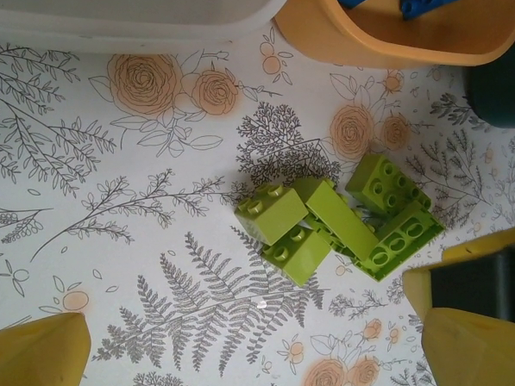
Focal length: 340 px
Prompt: Does the part of the orange container located at <468, 32> lie within pixel columns 0 to width / 2?
Response: no

Prompt: In a selfie-style mirrored version of this photo, is the orange container located at <468, 32> on the left side?
Response: yes

